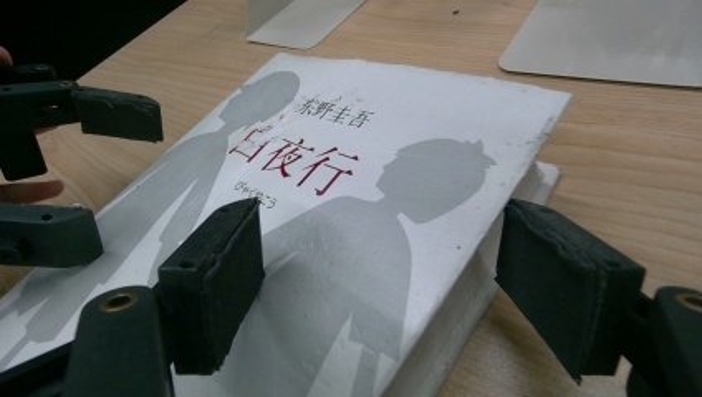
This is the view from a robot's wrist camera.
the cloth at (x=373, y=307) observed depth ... Not found
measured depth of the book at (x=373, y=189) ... 108 mm
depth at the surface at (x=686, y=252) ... 109 mm
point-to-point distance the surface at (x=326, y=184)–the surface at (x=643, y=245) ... 103 mm
